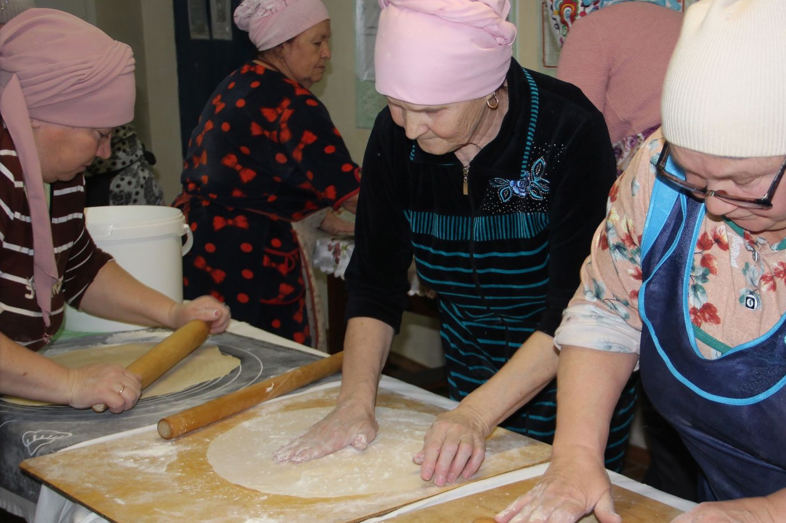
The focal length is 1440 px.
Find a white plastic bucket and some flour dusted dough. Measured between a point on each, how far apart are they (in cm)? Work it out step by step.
White plastic bucket: pixel (137, 252), depth ~ 281.7 cm
Flour dusted dough: pixel (132, 350), depth ~ 261.1 cm
Offset across the image ~ 19.2 cm
Depth offset = 281.7 - 261.1 = 20.6 cm
Straight-line distance = sqrt(offset across the image**2 + depth offset**2) = sqrt(19.2**2 + 20.6**2) = 28.2 cm
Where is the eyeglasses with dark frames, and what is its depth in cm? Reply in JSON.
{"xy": [717, 193], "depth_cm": 169.7}
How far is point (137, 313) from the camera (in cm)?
271.7
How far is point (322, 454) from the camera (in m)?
2.068
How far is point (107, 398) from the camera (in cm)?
225.3
